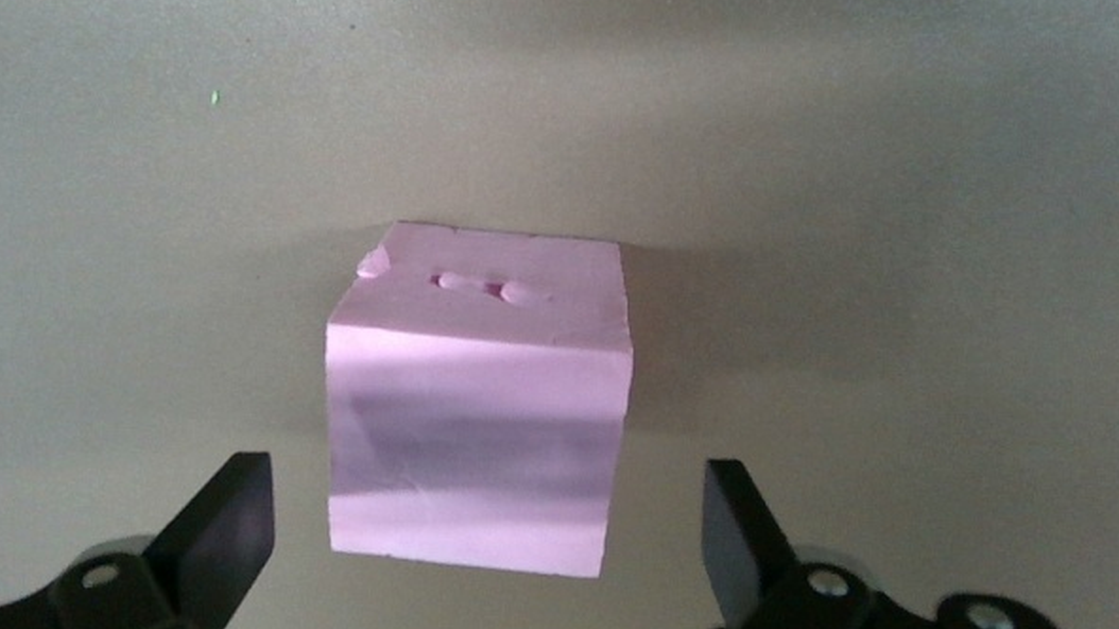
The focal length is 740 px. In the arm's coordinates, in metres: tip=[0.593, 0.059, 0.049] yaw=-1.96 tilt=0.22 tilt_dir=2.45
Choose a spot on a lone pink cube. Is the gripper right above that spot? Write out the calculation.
Lone pink cube: at (477, 401)
Going straight down, the gripper lands at: (489, 496)
Error right in the image ~ 0.000 m
Error up in the image ~ 0.027 m
Image right, in the arm's axes = (cos(yaw), sin(yaw)) = (cos(-1.96), sin(-1.96)) = (-0.379, -0.925)
Image up, in the arm's axes = (-sin(yaw), cos(yaw)) = (0.925, -0.379)
Move = error right * image right + error up * image up = 0.000 * (-0.379, -0.925) + 0.027 * (0.925, -0.379) = (0.025, -0.010) m
Goal = tip + move = (0.593, 0.059) + (0.025, -0.010) = (0.618, 0.049) m
Length of the move = sqrt(0.025**2 + (-0.010)**2) = 0.027 m
Lined up (within 0.02 m)? 0.027 >= 0.02, so no
